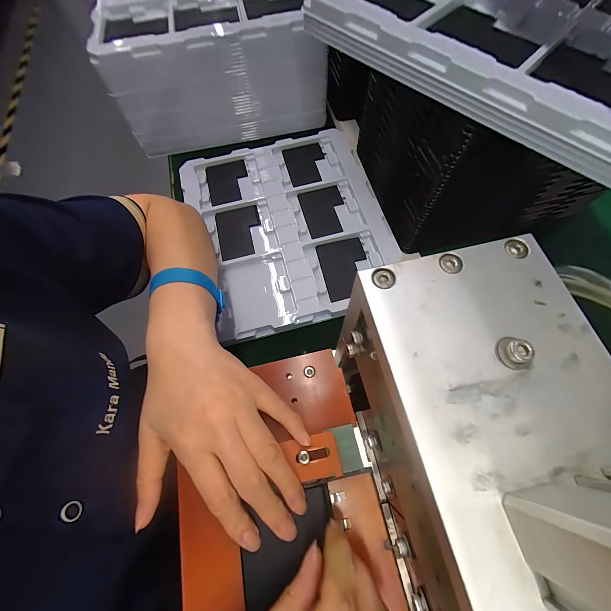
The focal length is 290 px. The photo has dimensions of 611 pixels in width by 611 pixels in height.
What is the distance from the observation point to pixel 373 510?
19.8cm

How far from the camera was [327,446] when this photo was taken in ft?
0.676

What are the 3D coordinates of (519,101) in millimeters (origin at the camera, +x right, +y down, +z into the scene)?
(160, -152, 214)

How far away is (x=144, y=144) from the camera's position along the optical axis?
0.489m

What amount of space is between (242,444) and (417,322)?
13.8cm

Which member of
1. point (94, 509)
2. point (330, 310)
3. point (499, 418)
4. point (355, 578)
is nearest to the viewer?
point (499, 418)

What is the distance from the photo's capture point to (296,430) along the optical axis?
0.204 m

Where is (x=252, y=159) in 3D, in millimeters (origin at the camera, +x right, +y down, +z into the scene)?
(-86, -239, 470)

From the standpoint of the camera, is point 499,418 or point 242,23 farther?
point 242,23

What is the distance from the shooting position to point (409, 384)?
103 millimetres

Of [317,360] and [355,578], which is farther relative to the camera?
[317,360]

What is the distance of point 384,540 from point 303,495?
2.44 inches

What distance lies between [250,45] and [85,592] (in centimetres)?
57.9

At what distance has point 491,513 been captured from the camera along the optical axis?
0.088 metres

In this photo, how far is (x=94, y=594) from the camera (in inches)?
7.12

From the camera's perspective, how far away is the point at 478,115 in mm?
243

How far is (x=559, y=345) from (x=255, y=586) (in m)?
0.235

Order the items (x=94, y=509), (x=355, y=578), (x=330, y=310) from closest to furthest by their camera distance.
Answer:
(x=355, y=578)
(x=94, y=509)
(x=330, y=310)

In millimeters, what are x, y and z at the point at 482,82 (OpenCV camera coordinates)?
(136, -171, 220)

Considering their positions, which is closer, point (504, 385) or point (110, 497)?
point (504, 385)

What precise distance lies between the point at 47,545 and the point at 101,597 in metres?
0.050

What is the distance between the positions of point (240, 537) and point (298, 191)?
41.2 centimetres

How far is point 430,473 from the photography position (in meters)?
0.093
